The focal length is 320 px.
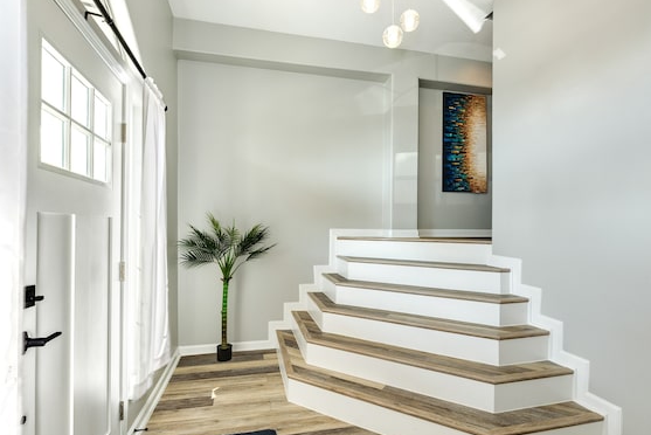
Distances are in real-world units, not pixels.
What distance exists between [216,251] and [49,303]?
1.79 meters

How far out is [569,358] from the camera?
1.92 metres

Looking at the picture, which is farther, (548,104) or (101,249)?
(548,104)

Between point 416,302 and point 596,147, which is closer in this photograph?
point 596,147

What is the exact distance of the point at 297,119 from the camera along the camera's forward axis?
3385mm

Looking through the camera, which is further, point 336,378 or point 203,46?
point 203,46

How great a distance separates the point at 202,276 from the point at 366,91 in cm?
264

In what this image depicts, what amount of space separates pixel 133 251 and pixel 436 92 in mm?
3535

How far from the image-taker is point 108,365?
1.58 m

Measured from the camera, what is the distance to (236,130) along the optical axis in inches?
127

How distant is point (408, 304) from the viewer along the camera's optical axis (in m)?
2.37

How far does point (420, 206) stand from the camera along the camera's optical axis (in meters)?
3.75

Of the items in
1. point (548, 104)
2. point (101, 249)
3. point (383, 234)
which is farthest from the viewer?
point (383, 234)

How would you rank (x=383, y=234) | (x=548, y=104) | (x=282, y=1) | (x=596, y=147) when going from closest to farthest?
(x=596, y=147), (x=548, y=104), (x=282, y=1), (x=383, y=234)

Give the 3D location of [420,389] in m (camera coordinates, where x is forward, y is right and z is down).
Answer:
(1.94, 0.59, 1.08)

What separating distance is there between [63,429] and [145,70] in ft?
6.58

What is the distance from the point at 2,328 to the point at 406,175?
334 centimetres

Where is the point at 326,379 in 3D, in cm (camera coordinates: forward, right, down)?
(213, 1, 111)

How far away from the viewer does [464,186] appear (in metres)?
3.82

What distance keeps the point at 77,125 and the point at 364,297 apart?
208 centimetres

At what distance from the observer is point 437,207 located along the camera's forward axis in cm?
379

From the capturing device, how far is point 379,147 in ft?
11.8

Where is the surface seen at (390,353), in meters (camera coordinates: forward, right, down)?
(2.08, 0.44, 0.91)
